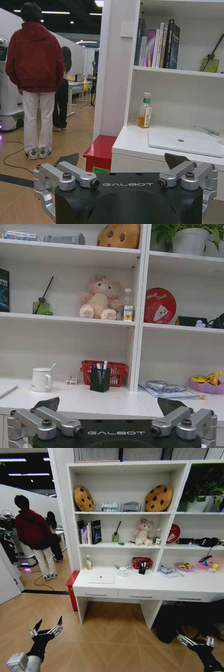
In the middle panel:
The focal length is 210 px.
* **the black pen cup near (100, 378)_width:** 3.7 inches
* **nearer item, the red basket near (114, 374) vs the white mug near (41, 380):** The white mug
